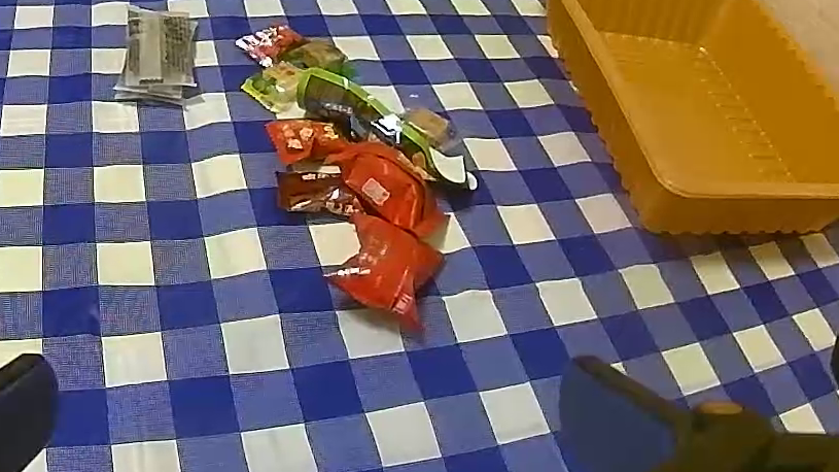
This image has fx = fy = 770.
Q: Would swinging the camera left bring the grey sachet at x=156, y=55 closer to the middle of the image?
A: Yes.
Q: If this photo were mirrored side-to-side, on which side of centre would the grey sachet at x=156, y=55 be: left or right?
A: Right.
